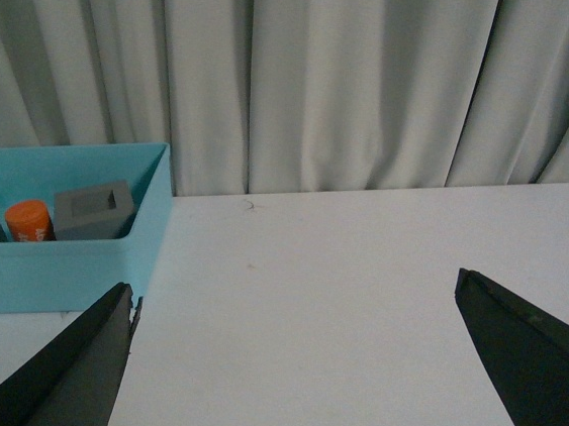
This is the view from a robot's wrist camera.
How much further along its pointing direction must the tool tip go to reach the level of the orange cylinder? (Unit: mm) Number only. 301
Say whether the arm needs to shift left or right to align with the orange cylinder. left
